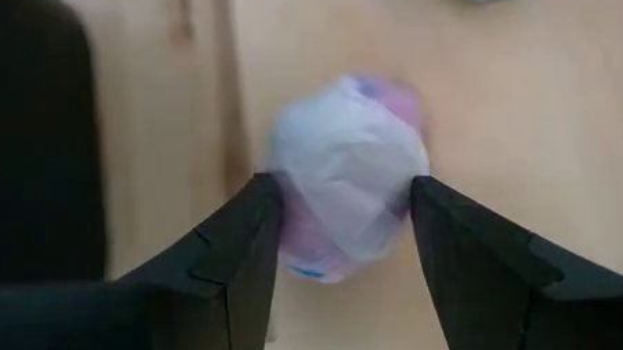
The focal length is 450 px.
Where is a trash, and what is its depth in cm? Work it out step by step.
Position in the image: (346, 154)
Edges: (337, 81), (362, 264)
Apparent size = √((362 − 337)² + (264 − 81)²) = 185 px
Real size ≈ 4.7 cm
Distance from the camera = focal length × real size / apparent size = 450 × 4.7 / 185 = 11.4 cm
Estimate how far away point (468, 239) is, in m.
0.077
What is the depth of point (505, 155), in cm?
11.9
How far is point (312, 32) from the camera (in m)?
0.144
